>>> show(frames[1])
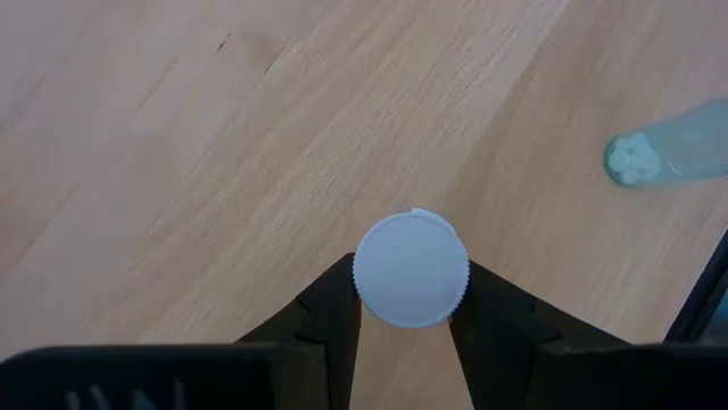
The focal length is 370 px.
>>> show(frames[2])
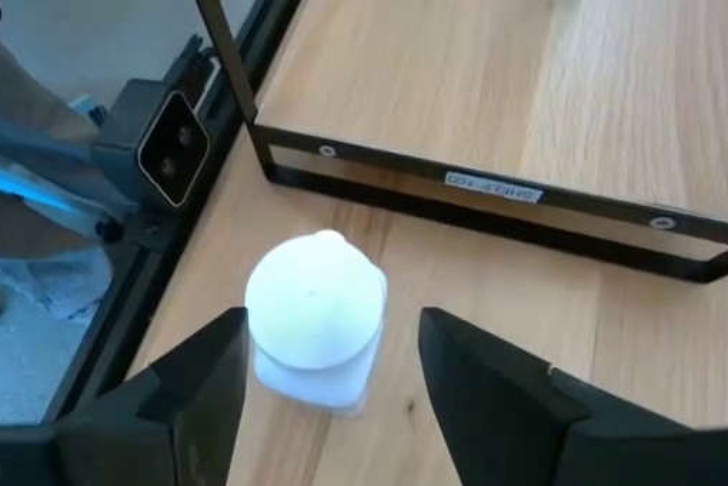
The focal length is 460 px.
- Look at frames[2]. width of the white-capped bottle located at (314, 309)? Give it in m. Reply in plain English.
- A gripper closing on the white-capped bottle located at (314, 309) needs an opening of about 0.039 m.
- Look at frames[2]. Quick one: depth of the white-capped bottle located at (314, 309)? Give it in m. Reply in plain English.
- Seen from the camera, the white-capped bottle located at (314, 309) lies at a depth of 0.125 m.
